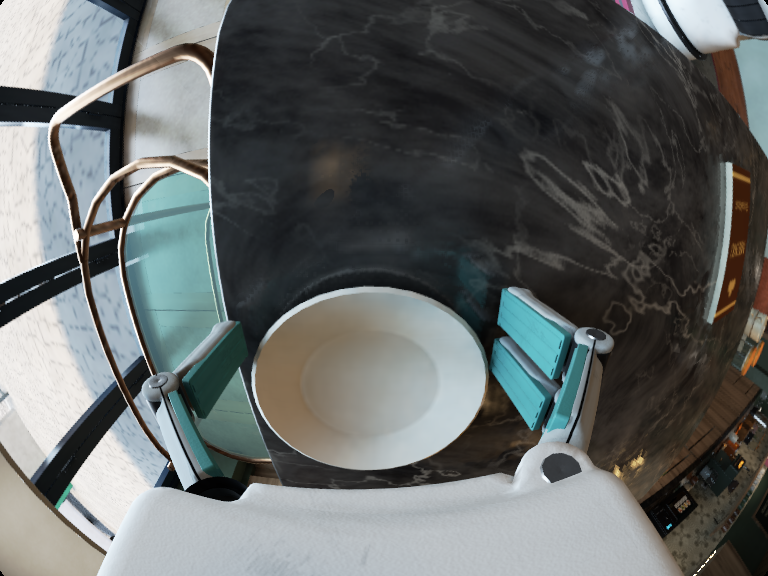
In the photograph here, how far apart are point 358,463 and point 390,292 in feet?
0.368

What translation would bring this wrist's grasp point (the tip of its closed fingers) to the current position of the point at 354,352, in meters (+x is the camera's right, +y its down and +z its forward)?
(-0.008, 0.008, 0.005)

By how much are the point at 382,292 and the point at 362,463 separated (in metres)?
0.112

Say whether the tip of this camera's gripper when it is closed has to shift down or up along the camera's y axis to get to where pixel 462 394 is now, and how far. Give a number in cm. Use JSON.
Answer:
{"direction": "down", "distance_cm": 3.4}

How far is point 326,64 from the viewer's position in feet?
0.311

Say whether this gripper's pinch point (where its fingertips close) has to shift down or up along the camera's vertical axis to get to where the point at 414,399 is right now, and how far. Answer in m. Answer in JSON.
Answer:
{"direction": "down", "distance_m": 0.038}

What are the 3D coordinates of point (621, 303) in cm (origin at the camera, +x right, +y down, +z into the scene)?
(15.7, 1.0, 14.5)

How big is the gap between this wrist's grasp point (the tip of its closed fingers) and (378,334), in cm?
0.5

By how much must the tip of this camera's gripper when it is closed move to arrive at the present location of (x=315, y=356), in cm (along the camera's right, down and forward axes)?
(-2.7, 1.1, 0.5)

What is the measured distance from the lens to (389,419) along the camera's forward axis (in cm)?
15.0

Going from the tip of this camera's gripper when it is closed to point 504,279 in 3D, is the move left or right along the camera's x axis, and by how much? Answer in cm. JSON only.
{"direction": "right", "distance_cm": 6.5}

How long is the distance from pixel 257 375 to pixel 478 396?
0.366ft

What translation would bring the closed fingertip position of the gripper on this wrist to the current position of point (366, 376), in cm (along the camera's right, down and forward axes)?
(-0.3, 2.2, 1.0)

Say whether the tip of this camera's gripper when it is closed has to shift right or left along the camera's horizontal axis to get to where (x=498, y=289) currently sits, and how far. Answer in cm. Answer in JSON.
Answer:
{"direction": "right", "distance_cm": 6.3}

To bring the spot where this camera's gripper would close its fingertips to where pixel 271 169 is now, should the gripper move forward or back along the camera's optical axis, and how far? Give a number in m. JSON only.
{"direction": "back", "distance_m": 0.020}

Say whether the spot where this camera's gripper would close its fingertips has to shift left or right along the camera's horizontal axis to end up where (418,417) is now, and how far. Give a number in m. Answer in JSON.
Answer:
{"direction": "right", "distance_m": 0.026}

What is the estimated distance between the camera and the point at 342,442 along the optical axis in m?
0.150

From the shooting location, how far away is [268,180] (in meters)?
0.110

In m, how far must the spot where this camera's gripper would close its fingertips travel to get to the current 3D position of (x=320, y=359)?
0.028

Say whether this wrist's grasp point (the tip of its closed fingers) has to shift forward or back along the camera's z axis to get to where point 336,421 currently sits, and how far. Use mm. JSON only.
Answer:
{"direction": "forward", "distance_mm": 20}
